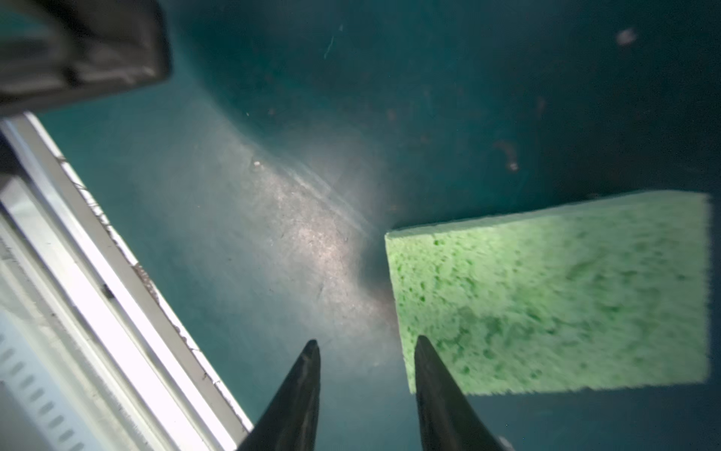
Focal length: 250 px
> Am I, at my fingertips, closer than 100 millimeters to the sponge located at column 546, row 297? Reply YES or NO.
YES.
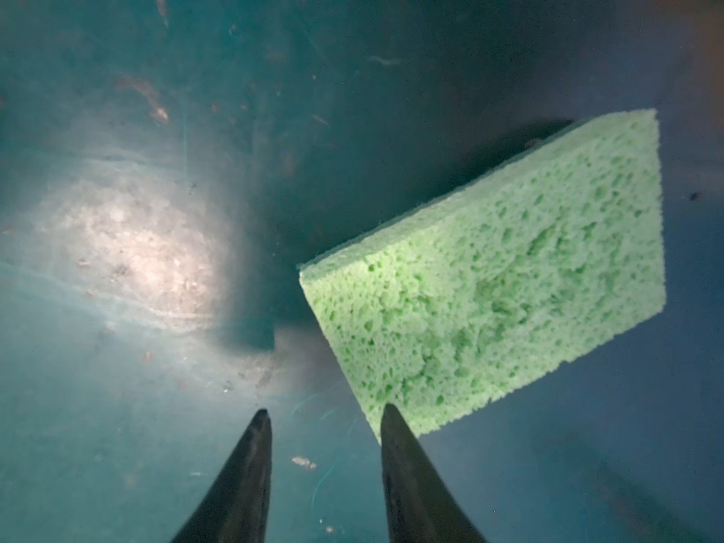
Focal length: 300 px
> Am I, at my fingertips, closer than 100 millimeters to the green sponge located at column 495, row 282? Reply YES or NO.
YES.
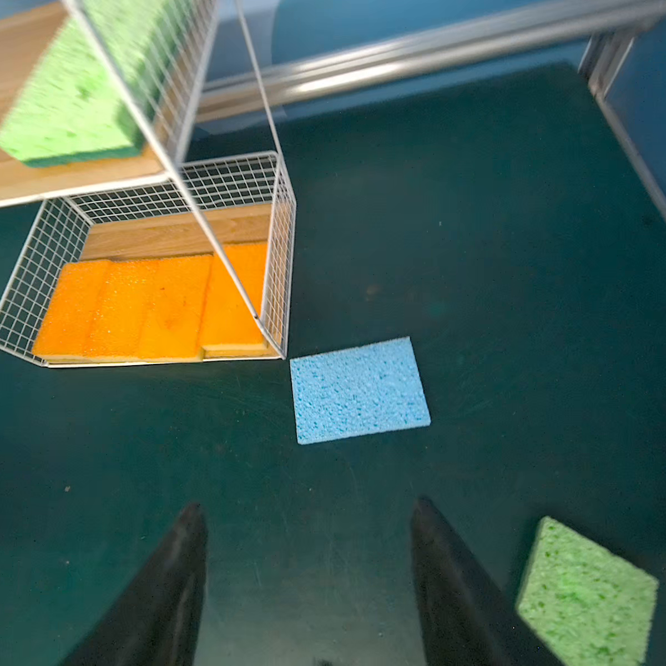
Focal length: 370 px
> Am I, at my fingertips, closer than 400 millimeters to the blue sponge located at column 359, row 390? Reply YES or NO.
YES.
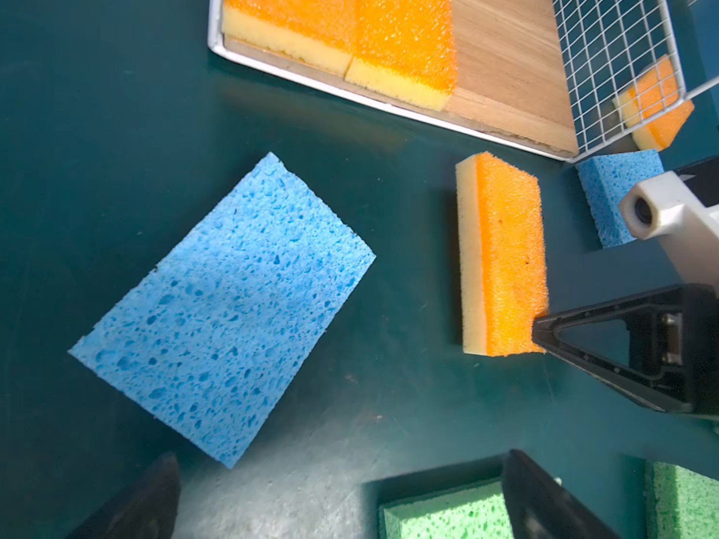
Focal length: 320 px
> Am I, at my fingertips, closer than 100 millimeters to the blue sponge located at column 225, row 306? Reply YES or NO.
YES.
